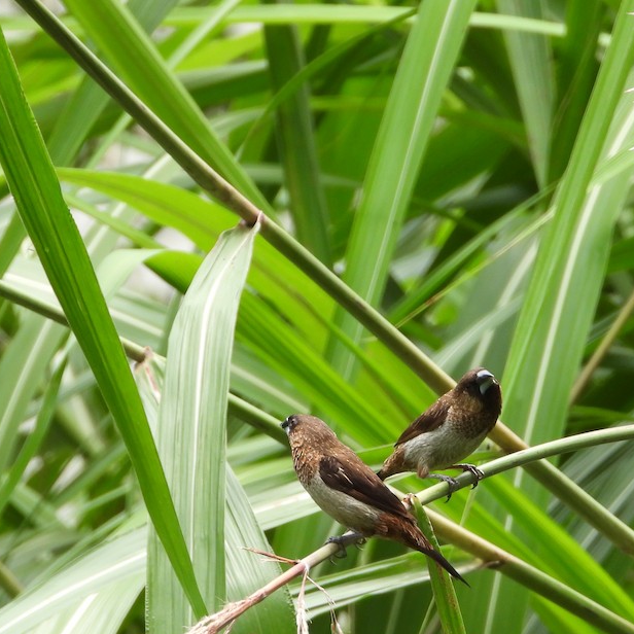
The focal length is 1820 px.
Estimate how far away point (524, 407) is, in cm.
99.8
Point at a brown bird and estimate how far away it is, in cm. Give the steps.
Position in the image: (351, 489)
Opposite edges: (282, 422), (467, 583)
Size in the image = sqrt((467 - 282)^2 + (583 - 422)^2) = 245 px
True size ≈ 11.4 cm
Depth = focal length * true size / size in the image = 1820 * 11.4 / 245 = 84.7 cm
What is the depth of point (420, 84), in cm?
95.9
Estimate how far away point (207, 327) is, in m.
0.791
